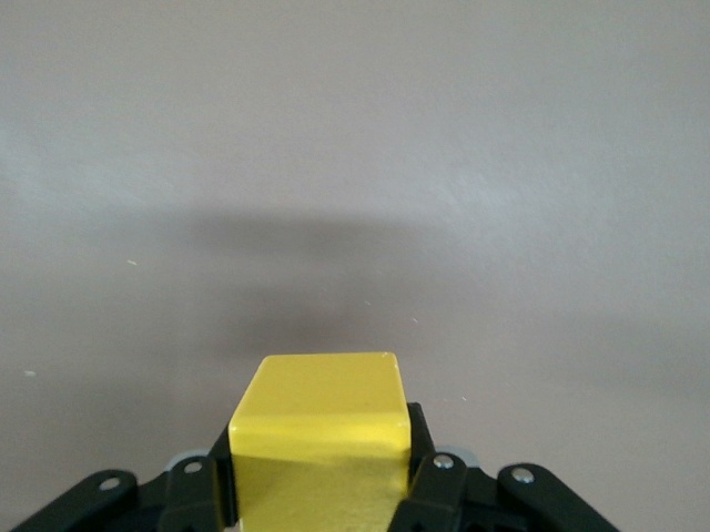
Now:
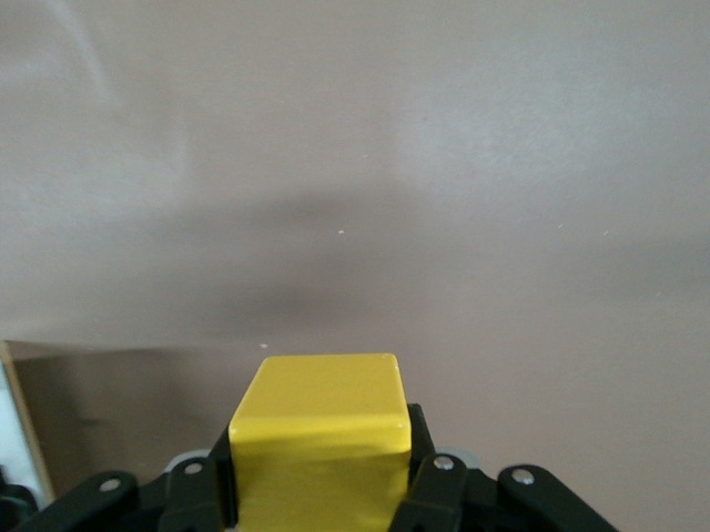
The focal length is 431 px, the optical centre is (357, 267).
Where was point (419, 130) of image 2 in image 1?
[232, 166]
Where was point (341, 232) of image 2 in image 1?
[135, 260]
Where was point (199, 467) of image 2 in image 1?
on the gripper
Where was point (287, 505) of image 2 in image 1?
moved
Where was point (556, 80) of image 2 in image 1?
[380, 141]
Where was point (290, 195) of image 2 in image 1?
[87, 210]
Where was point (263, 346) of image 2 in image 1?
[34, 371]
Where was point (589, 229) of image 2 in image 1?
[399, 310]
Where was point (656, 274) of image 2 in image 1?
[465, 372]
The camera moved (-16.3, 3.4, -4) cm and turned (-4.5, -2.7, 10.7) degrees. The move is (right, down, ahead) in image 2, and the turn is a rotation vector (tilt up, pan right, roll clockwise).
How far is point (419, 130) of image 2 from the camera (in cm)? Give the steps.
Match in image 1: (232, 166)
Lens distortion: small
Corrected for the turn = (232, 166) rotated by (4.5, 2.7, -10.7) degrees = (232, 155)
Shift in x = 232 - 419 = -187 px
Pixels from centre = 232 - 357 = -125 px
Depth = (focal length × move right - pixels from centre × move ahead) / shift = (431 × (-16.3) - (-125) × (-4)) / (-187) = (-7025.3 - 500) / (-187) = -7525.3 / (-187) = 40.2 cm
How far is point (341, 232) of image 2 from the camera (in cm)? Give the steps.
Match in image 1: (135, 260)
Lens distortion: small
Corrected for the turn = (135, 260) rotated by (4.5, 2.7, -10.7) degrees = (159, 265)
Shift in x = 159 - 341 = -182 px
Pixels from centre = 159 - 357 = -198 px
Depth = (focal length × move right - pixels from centre × move ahead) / shift = (431 × (-16.3) - (-198) × (-4)) / (-182) = (-7025.3 - 792) / (-182) = -7817.3 / (-182) = 43.0 cm
